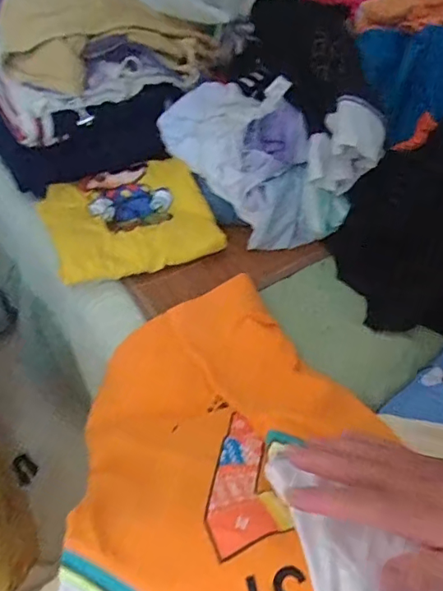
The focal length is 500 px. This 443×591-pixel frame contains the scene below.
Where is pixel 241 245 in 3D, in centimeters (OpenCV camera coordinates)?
(2.8, -7.0, 67.9)

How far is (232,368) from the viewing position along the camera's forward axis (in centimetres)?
54.8

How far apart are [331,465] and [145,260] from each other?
1.256 feet

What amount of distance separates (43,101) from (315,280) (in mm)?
410

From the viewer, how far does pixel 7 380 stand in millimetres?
1074

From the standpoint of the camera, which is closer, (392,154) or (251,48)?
(392,154)

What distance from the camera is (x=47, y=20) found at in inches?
25.01

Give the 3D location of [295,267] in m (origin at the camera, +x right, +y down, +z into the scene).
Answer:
(0.103, -0.039, 0.678)

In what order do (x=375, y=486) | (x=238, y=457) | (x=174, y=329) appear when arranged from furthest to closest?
(x=174, y=329) > (x=238, y=457) > (x=375, y=486)

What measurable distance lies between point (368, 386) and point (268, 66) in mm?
484

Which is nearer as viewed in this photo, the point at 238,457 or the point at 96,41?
the point at 238,457

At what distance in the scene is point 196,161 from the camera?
0.70 metres

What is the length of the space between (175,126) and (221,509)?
0.52 meters

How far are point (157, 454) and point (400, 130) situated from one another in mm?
567

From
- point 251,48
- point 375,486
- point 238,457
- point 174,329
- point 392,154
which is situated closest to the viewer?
point 375,486

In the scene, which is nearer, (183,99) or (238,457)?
(238,457)

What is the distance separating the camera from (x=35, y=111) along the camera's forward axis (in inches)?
24.80

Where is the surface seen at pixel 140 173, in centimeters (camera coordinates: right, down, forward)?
(-11.5, -17.6, 71.6)

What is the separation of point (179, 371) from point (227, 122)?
38.1 centimetres

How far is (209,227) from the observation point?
0.68 meters

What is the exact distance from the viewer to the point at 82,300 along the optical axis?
619 millimetres

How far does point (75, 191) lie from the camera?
700 millimetres

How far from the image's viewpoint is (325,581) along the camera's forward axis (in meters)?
0.33
